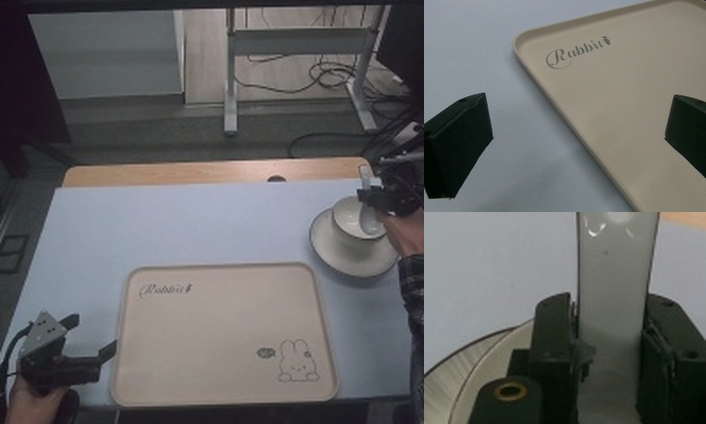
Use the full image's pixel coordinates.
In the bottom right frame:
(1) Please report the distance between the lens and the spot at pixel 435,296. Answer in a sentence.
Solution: Looking through the camera, the spot at pixel 435,296 is about 263 mm away.
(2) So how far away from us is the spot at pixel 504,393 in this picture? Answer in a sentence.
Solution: The camera is separated from the spot at pixel 504,393 by 71 mm.
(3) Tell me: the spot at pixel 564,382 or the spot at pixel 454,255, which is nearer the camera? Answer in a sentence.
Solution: In the depth comparison of the spot at pixel 564,382 and the spot at pixel 454,255, the closer one is the spot at pixel 564,382.
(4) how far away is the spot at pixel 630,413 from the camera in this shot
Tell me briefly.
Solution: The spot at pixel 630,413 sits 96 mm from the camera.
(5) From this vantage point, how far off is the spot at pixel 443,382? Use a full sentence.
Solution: The camera's distance to the spot at pixel 443,382 comes out to 208 mm.
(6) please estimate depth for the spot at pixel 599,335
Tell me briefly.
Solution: The depth of the spot at pixel 599,335 is 91 mm.
